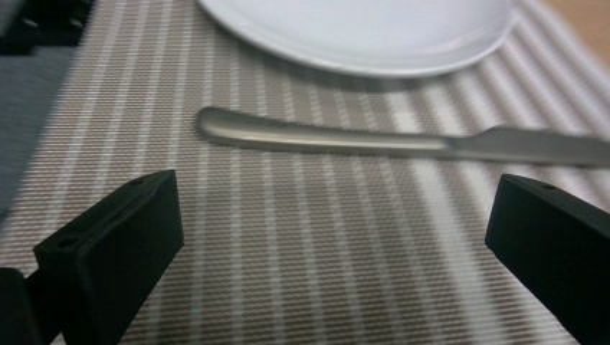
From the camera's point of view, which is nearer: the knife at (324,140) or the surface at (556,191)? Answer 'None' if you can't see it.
the surface at (556,191)
